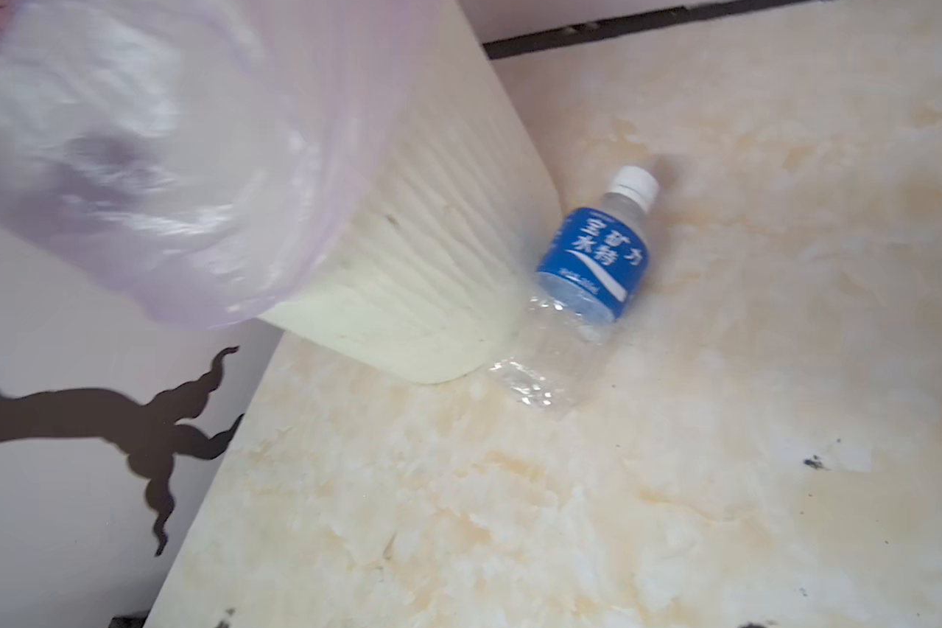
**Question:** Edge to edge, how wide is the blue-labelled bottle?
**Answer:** 5.9 centimetres

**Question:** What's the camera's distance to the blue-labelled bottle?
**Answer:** 29.8 centimetres

